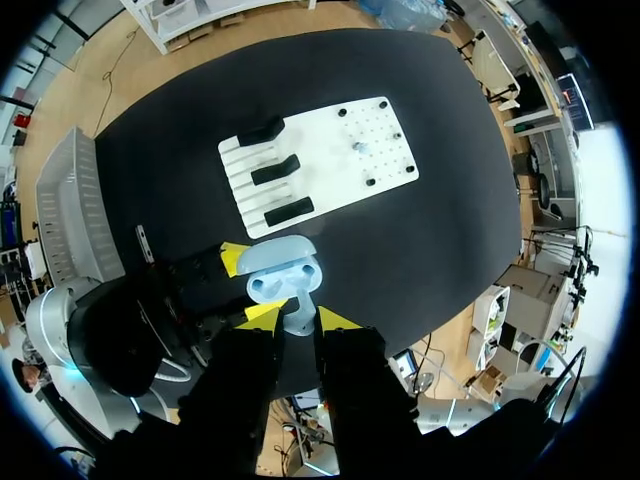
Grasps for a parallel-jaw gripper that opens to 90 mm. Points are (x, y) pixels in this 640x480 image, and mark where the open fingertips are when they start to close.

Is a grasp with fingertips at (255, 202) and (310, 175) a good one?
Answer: No

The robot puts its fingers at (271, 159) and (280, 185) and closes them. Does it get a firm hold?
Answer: Yes

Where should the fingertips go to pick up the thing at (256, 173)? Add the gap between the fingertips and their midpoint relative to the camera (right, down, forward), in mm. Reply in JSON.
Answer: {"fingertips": [[270, 159], [280, 186]], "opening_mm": 41, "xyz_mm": [-44, -85, 284]}

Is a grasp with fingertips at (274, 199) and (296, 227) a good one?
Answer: Yes

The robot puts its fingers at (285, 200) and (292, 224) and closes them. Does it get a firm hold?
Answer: Yes

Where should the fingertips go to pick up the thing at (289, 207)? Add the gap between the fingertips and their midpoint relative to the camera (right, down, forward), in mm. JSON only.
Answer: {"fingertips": [[282, 198], [293, 225]], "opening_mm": 42, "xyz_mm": [-27, -30, 294]}

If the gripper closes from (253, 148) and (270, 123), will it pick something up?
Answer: No

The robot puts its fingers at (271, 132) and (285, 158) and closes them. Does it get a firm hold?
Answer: No

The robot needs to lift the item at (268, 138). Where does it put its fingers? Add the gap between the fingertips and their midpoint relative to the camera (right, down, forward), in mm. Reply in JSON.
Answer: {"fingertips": [[256, 123], [267, 149]], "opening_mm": 45, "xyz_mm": [-65, -139, 275]}

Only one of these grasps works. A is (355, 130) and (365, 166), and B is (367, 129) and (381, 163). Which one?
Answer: A

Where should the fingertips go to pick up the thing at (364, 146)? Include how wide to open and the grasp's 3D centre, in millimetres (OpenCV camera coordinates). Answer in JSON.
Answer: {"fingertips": [[358, 137], [364, 160]], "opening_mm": 38, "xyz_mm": [82, -130, 299]}

